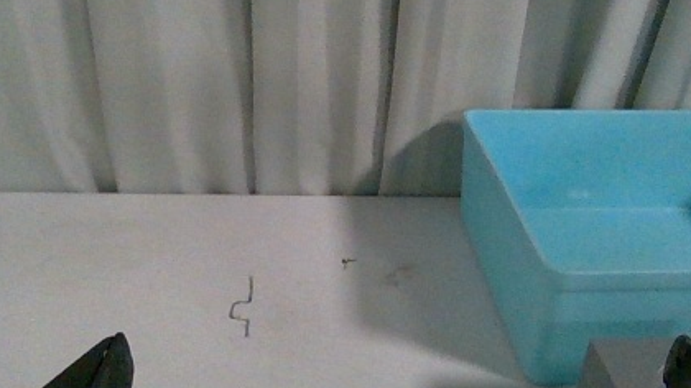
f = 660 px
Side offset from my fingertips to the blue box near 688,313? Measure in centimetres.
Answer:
Relative to the jaws, the side-to-side position of the blue box near 688,313 is 21.2 centimetres right.
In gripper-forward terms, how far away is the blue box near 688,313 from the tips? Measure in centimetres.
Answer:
Along the gripper's pointing direction, the blue box near 688,313 lies ahead of the fingertips by 23.2 centimetres.
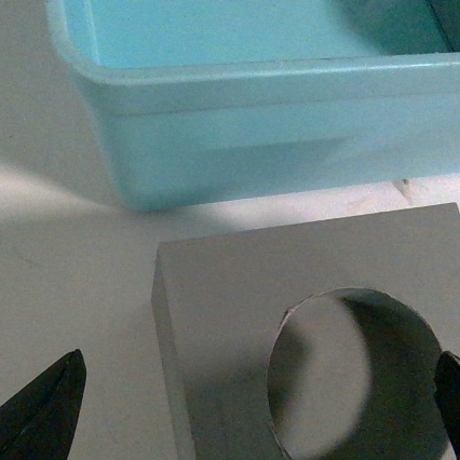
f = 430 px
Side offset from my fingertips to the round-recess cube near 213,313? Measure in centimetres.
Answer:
Relative to the jaws, the side-to-side position of the round-recess cube near 213,313 is 0.9 centimetres left.
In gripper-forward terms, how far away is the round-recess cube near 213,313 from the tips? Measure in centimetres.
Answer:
Along the gripper's pointing direction, the round-recess cube near 213,313 lies ahead of the fingertips by 0.7 centimetres.
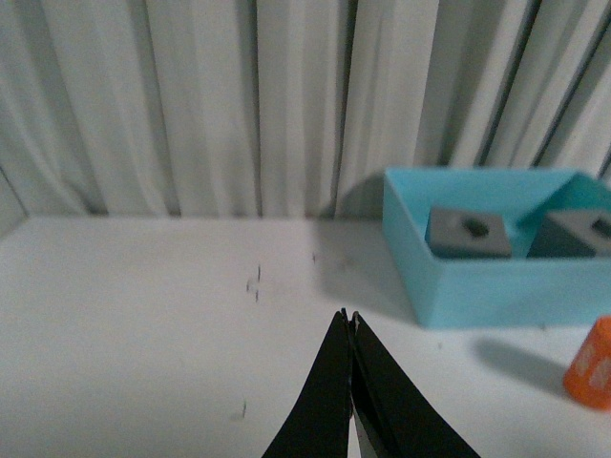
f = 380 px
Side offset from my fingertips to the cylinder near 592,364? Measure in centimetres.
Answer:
Relative to the jaws, the side-to-side position of the cylinder near 592,364 is 25.3 centimetres right.
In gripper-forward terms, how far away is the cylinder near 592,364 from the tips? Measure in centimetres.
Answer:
Along the gripper's pointing direction, the cylinder near 592,364 lies ahead of the fingertips by 16.1 centimetres.
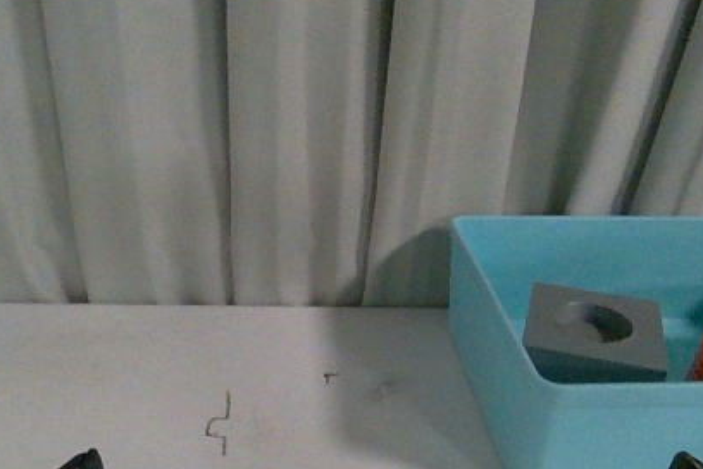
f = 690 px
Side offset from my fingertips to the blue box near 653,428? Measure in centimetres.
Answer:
Relative to the jaws, the side-to-side position of the blue box near 653,428 is 19.1 centimetres right.
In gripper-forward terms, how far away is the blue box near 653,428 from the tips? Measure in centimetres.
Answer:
Along the gripper's pointing direction, the blue box near 653,428 lies ahead of the fingertips by 23.1 centimetres.
